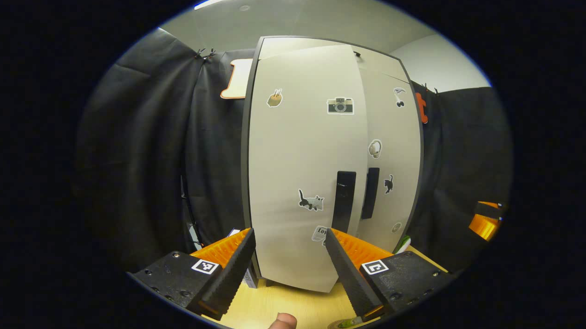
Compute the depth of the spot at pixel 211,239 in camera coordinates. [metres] 0.695 m.
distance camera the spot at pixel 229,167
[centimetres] 70.0 cm.
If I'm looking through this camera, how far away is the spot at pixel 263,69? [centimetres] 29.9 cm.
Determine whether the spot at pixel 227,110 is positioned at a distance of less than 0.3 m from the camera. No.
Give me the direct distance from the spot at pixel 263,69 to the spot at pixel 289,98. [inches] 5.7 in.
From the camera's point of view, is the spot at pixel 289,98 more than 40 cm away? No.
